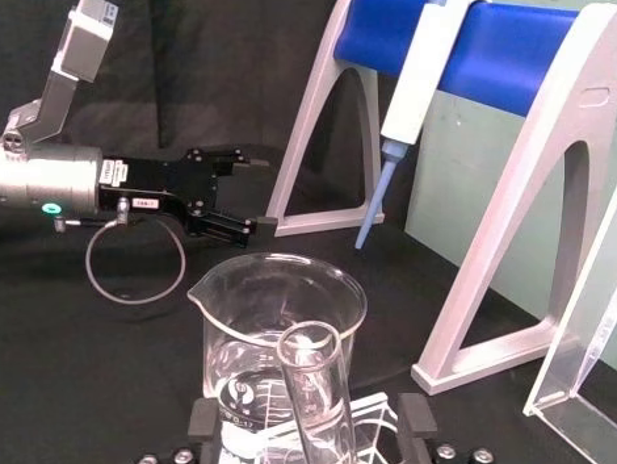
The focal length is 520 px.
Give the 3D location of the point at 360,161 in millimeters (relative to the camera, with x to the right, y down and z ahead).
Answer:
(100, -138, 1027)

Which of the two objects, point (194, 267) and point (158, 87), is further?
point (158, 87)

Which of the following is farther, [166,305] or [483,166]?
[483,166]

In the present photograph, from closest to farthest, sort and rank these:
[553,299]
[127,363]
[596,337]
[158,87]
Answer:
[596,337], [127,363], [553,299], [158,87]

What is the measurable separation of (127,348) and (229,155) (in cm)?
19.6

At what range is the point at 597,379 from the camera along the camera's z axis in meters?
0.441

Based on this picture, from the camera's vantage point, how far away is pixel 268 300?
33.4 centimetres

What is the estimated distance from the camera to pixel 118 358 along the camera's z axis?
1.291 feet

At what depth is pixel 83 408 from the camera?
346 mm

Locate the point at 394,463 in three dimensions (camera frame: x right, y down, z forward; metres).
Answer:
(0.054, 0.147, 0.328)

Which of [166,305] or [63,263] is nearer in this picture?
[166,305]

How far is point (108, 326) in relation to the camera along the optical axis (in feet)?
1.397

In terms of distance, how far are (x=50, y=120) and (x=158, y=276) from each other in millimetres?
192

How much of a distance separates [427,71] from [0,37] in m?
0.602

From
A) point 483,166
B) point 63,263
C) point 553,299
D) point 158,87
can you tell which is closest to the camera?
point 553,299

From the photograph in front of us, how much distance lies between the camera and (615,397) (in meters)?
0.418

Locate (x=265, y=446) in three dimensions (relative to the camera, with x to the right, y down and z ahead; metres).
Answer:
(-0.023, 0.117, 0.277)

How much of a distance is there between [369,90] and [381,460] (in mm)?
405

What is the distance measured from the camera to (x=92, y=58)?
1.068ft

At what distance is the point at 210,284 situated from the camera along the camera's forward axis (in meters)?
0.296

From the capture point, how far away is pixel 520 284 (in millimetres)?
885

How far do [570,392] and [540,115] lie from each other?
20.6 cm

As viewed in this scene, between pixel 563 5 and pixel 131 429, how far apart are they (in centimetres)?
77.1
